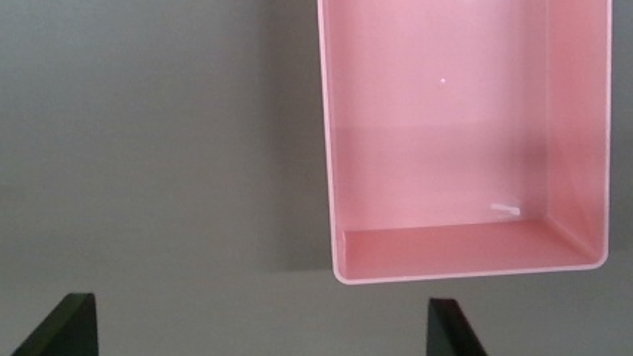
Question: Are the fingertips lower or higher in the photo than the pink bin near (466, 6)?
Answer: lower

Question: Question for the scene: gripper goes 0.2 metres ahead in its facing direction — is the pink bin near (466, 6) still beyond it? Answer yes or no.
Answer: yes

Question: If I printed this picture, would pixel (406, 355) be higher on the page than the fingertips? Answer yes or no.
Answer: no

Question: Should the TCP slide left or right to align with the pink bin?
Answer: right

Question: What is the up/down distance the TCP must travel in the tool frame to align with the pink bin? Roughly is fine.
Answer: up: 0.11 metres

